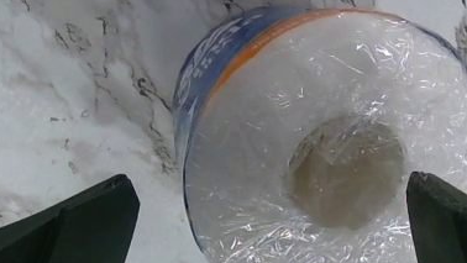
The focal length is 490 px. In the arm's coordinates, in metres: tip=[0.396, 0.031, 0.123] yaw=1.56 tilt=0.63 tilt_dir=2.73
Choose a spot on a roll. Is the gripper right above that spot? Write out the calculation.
Roll: pixel (311, 110)
Going straight down, the gripper lands at: (270, 183)
Gap right in the image ≈ 0.013 m
Gap up in the image ≈ 0.023 m
Image right, in the arm's axes = (cos(yaw), sin(yaw)) = (cos(1.56), sin(1.56)) = (0.011, 1.000)
Image up, in the arm's axes = (-sin(yaw), cos(yaw)) = (-1.000, 0.011)
Move = gap right × image right + gap up × image up = 0.013 × (0.011, 1.000) + 0.023 × (-1.000, 0.011) = (-0.023, 0.013) m
Target = tip + move = (0.396, 0.031) + (-0.023, 0.013) = (0.373, 0.044) m
Length of the move = √((-0.023)² + 0.013²) = 0.026 m
Lined up (within 0.02 m)? 0.026 ≥ 0.02, so no
